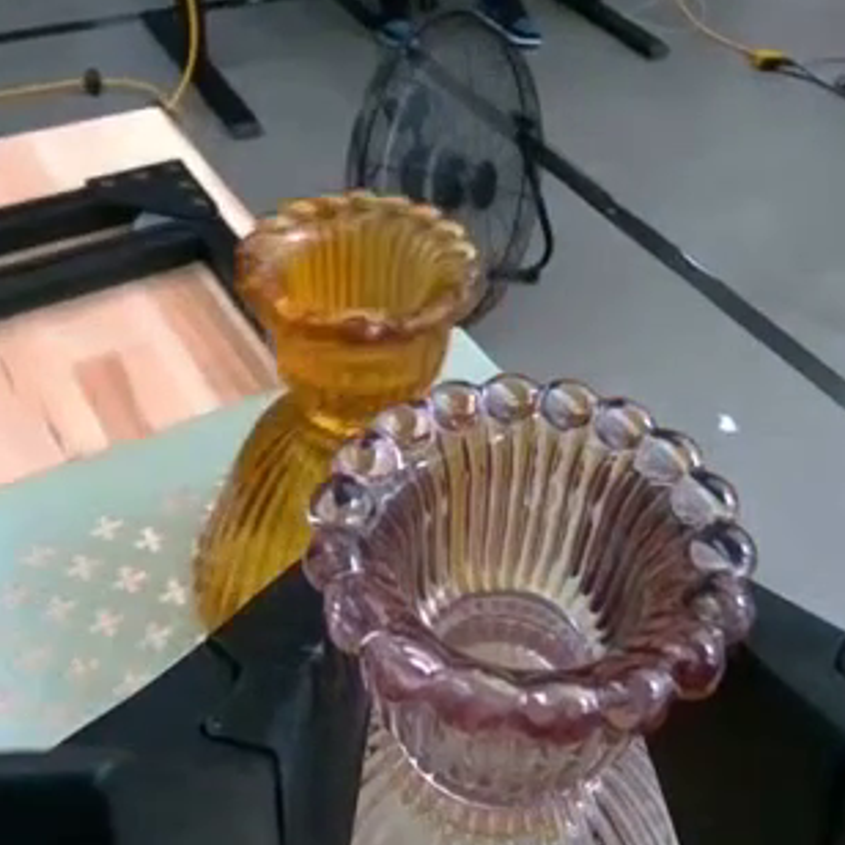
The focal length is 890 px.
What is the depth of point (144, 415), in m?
0.434
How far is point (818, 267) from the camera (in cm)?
204.1
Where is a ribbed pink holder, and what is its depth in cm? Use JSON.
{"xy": [522, 596], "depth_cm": 9.7}
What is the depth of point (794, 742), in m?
0.065
